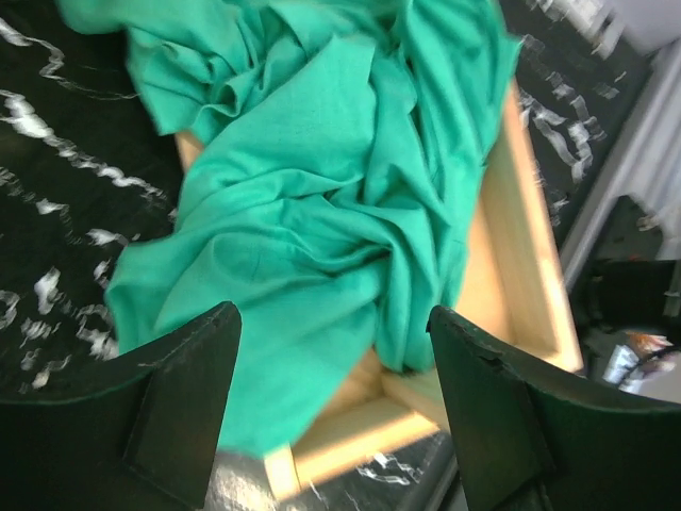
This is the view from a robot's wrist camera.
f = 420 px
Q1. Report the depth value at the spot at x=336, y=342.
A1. approximately 251 millimeters

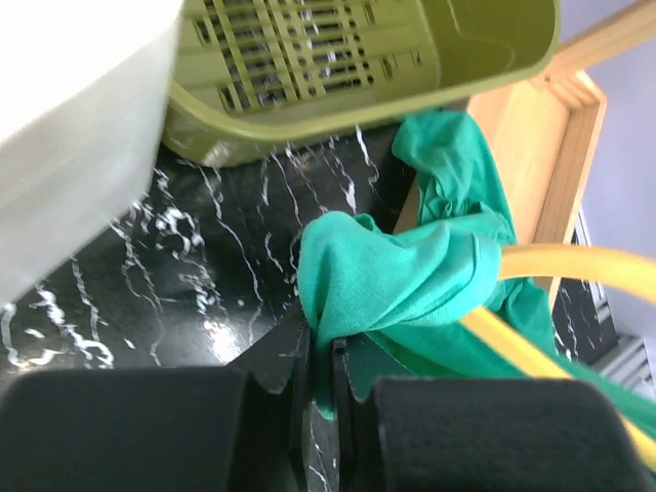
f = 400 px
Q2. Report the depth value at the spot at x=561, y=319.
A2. approximately 608 millimeters

